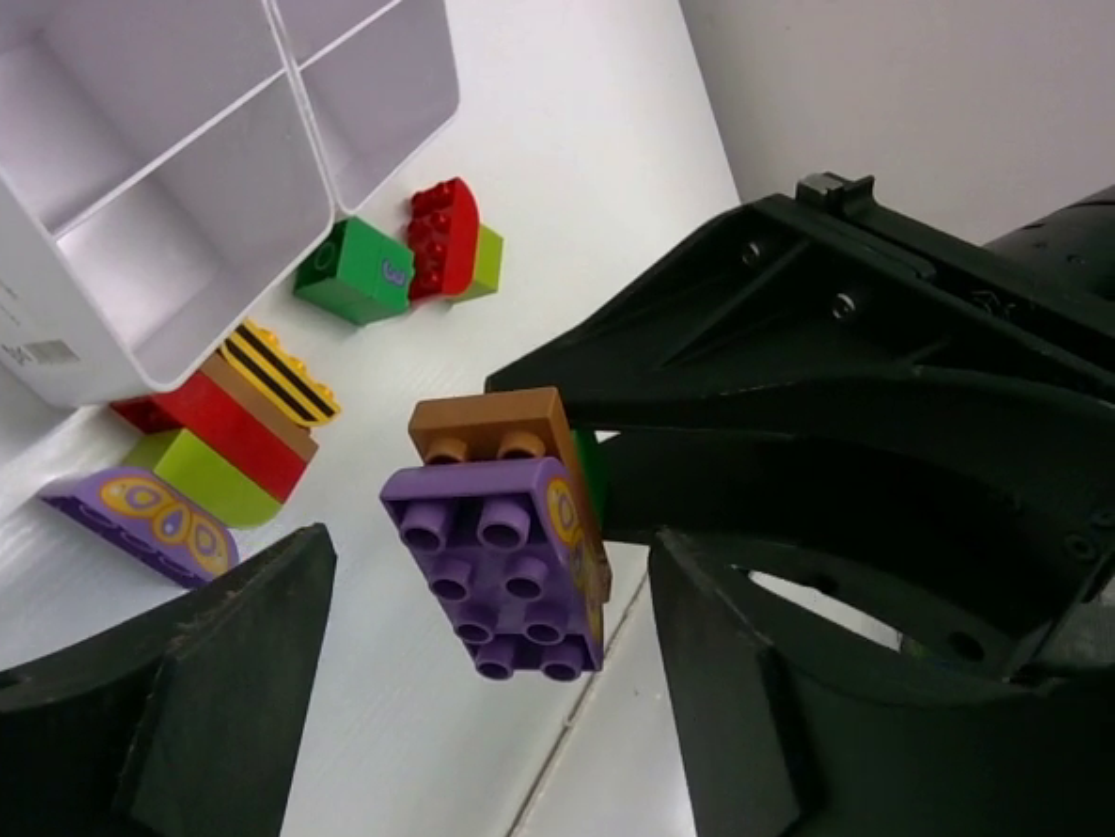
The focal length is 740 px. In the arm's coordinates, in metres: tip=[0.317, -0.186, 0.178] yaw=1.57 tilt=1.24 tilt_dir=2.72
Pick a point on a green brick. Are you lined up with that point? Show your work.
Green brick: at (177, 456)
Where the gripper would land if lowered straight down: (487, 543)
Offset right in the picture ≈ -0.001 m
Offset up in the picture ≈ 0.035 m
Picture right, in the arm's axes = (cos(yaw), sin(yaw)) = (cos(1.57), sin(1.57)) = (0.001, 1.000)
Picture up, in the arm's axes = (-sin(yaw), cos(yaw)) = (-1.000, 0.001)
Move = offset right × picture right + offset up × picture up = -0.001 × (0.001, 1.000) + 0.035 × (-1.000, 0.001) = (-0.035, -0.001) m
Target = tip + move = (0.317, -0.186) + (-0.035, -0.001) = (0.282, -0.187) m
Length of the move = √((-0.035)² + (-0.001)²) = 0.035 m
Lined up (within 0.02 m)? 0.035 ≥ 0.02, so no
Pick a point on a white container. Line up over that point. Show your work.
White container: at (126, 283)
Where the gripper would land if lowered straight down: (487, 543)
Offset right in the picture ≈ -0.013 m
Offset up in the picture ≈ 0.100 m
Picture right, in the arm's axes = (cos(yaw), sin(yaw)) = (cos(1.57), sin(1.57)) = (0.001, 1.000)
Picture up, in the arm's axes = (-sin(yaw), cos(yaw)) = (-1.000, 0.001)
Move = offset right × picture right + offset up × picture up = -0.013 × (0.001, 1.000) + 0.100 × (-1.000, 0.001) = (-0.100, -0.013) m
Target = tip + move = (0.317, -0.186) + (-0.100, -0.013) = (0.217, -0.199) m
Length of the move = √((-0.100)² + (-0.013)²) = 0.101 m
Already lined up (within 0.02 m)? 0.101 ≥ 0.02, so no
